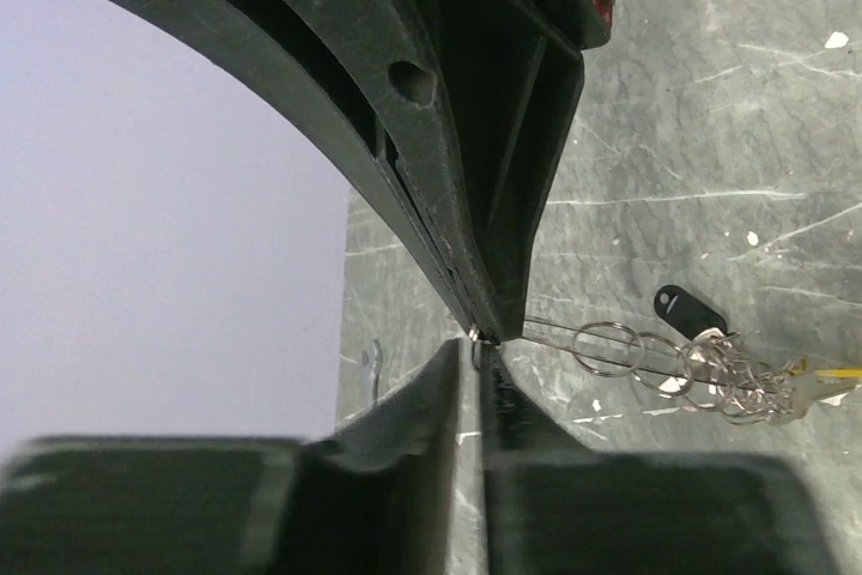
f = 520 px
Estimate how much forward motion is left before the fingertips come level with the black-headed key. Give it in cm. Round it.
10 centimetres.
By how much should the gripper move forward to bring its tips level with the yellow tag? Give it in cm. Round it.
4 centimetres.
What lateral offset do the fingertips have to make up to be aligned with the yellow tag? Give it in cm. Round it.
17 centimetres right.
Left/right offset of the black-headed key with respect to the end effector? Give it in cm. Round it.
12 centimetres right.
